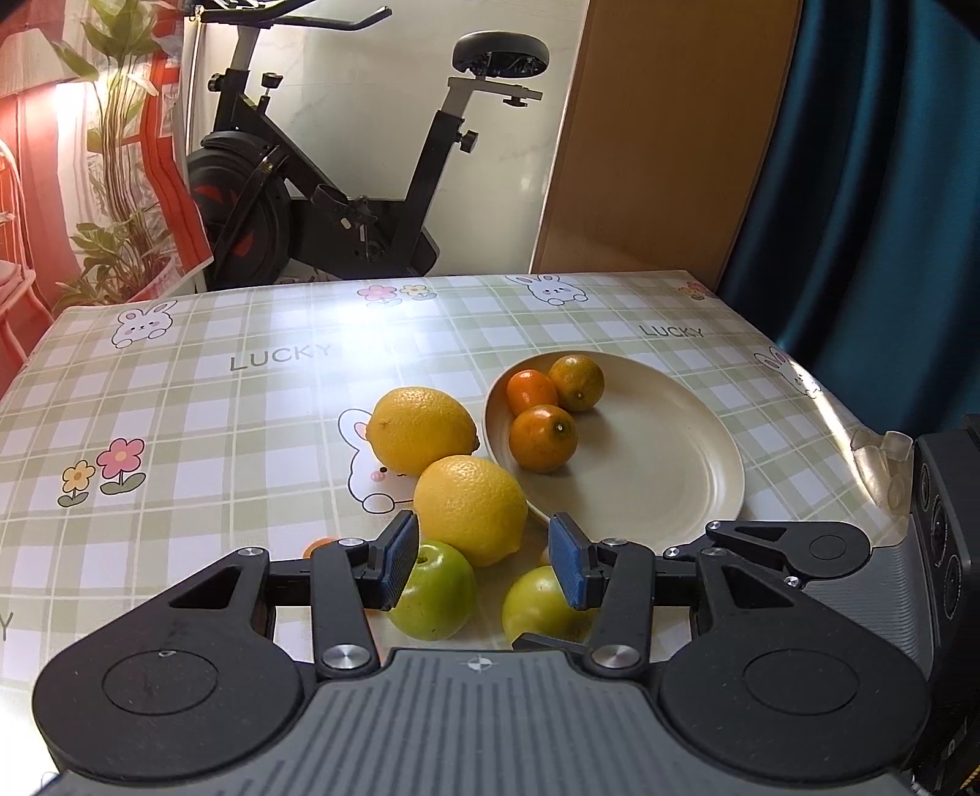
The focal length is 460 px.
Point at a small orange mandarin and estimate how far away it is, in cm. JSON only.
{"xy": [528, 388], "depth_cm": 30.3}
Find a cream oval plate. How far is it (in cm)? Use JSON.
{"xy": [655, 468], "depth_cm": 30.4}
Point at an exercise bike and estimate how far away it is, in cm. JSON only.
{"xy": [243, 164], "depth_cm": 88.2}
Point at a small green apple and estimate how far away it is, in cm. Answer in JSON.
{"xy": [437, 600], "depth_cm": 18.1}
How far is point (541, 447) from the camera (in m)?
0.265
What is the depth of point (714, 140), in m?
0.512
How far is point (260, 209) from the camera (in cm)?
95.6
